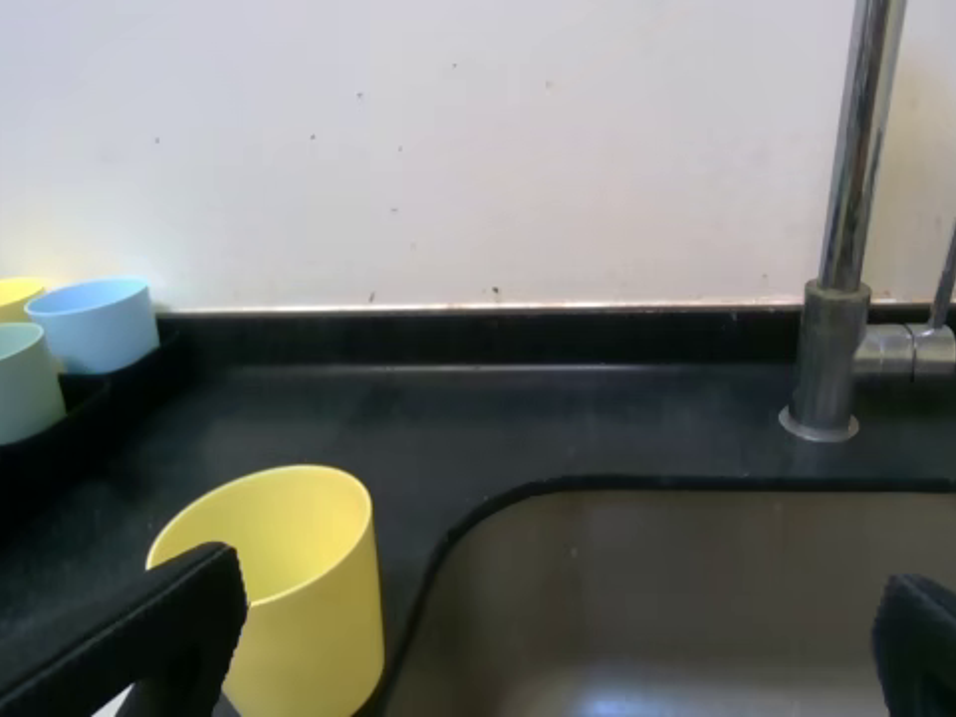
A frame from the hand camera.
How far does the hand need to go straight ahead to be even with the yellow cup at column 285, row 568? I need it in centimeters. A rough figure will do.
Something like 13 cm.
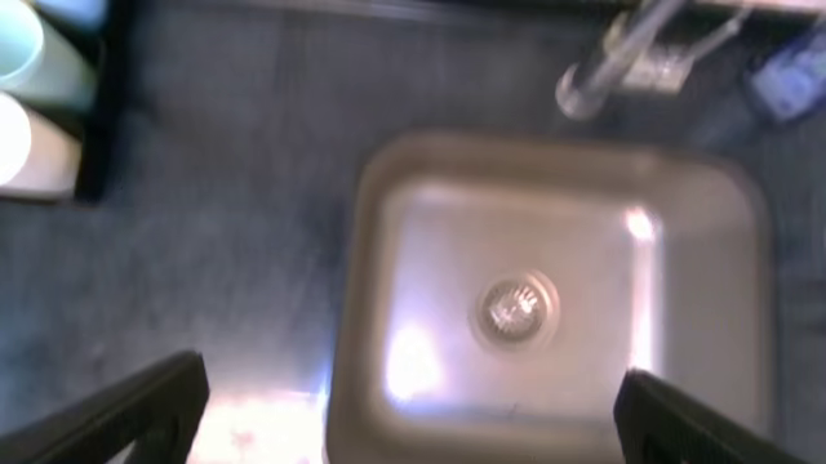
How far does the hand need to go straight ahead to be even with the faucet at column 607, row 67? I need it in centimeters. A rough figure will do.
Something like 34 cm.
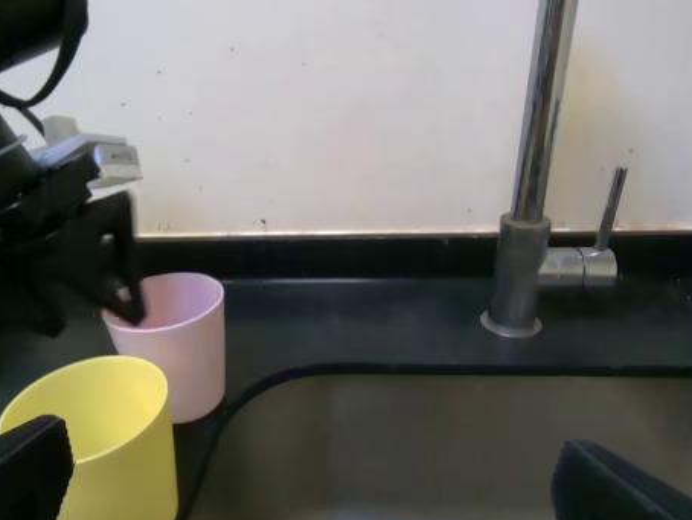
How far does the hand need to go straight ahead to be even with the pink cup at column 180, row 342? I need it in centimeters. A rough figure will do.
Something like 18 cm.
